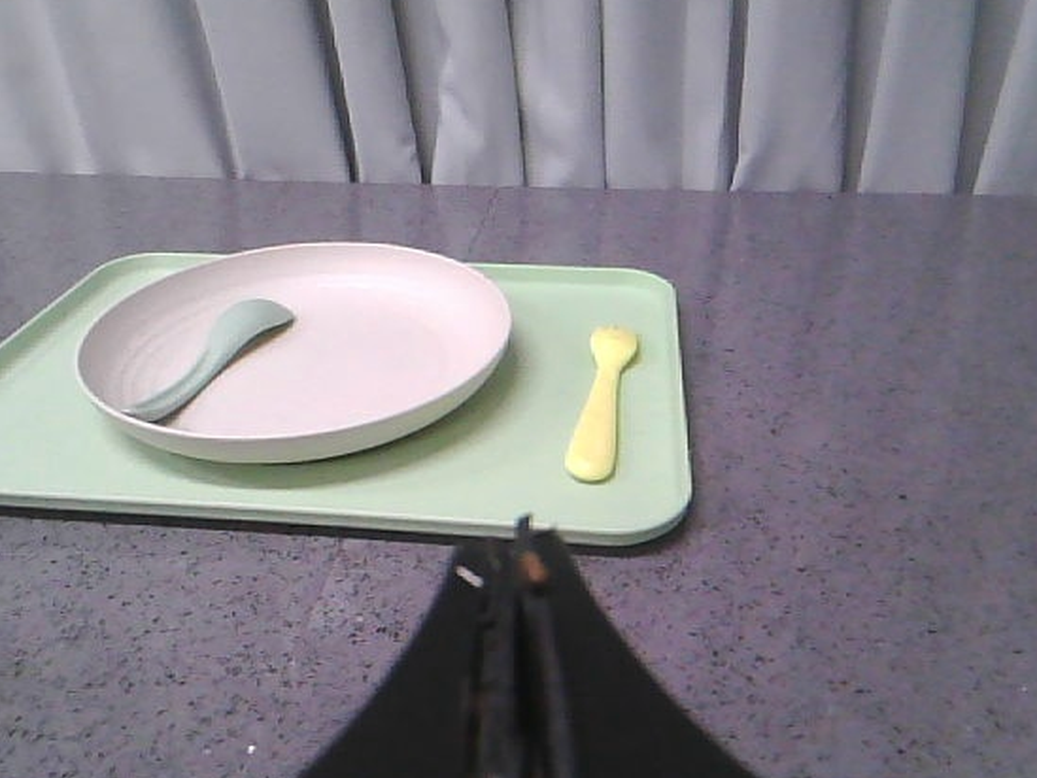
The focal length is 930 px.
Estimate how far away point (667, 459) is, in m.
0.428
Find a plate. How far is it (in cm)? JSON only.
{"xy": [399, 331], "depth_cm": 54.9}
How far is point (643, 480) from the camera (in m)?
0.417
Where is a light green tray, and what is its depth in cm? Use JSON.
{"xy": [10, 435], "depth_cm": 46.3}
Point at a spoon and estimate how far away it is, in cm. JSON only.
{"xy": [244, 321], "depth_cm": 53.2}
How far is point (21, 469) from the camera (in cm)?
43.6
